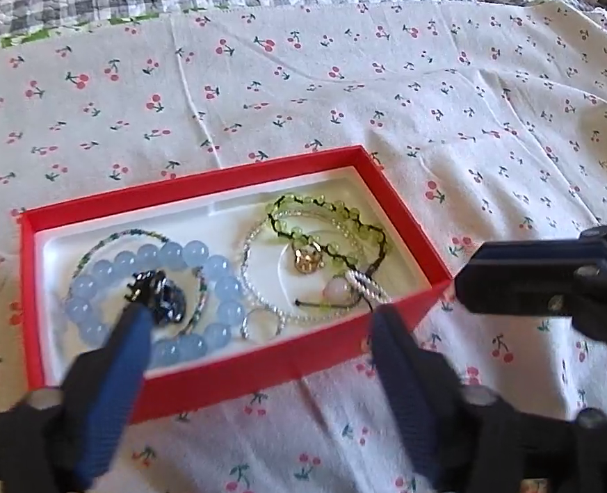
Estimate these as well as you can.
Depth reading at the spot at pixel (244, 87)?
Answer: The camera is 0.320 m from the spot at pixel (244, 87).
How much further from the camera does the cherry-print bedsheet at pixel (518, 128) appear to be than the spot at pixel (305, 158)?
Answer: Depth difference is 0.132 m.
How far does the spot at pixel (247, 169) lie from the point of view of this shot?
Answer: About 0.203 m.
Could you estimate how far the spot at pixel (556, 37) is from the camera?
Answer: The camera is 0.413 m from the spot at pixel (556, 37).
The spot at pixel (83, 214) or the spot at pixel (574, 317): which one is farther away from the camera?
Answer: My answer is the spot at pixel (83, 214).
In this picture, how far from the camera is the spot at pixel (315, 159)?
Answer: Approximately 0.218 m.
